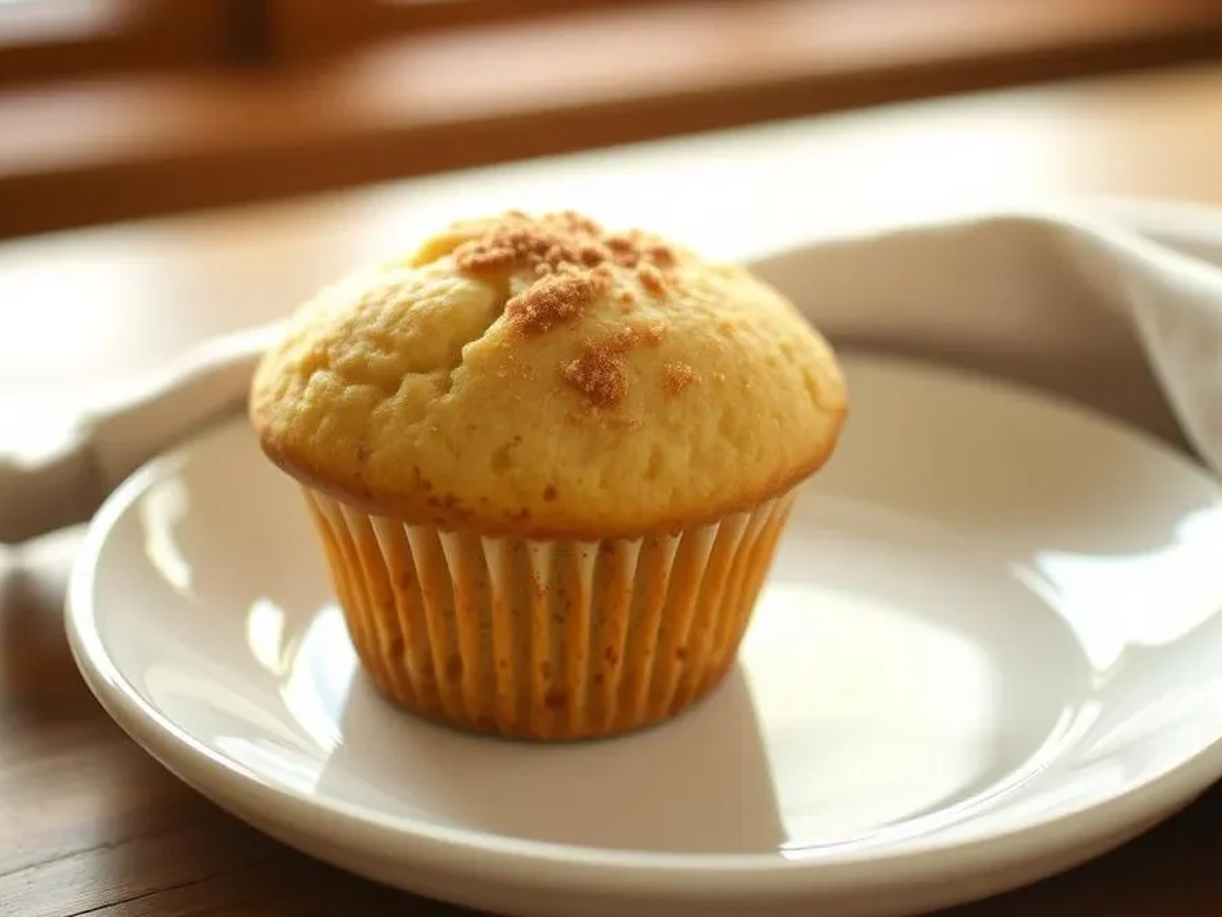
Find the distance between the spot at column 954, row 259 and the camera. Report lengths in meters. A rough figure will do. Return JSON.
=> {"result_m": 0.43}
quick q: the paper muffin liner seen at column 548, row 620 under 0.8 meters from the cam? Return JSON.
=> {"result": true}
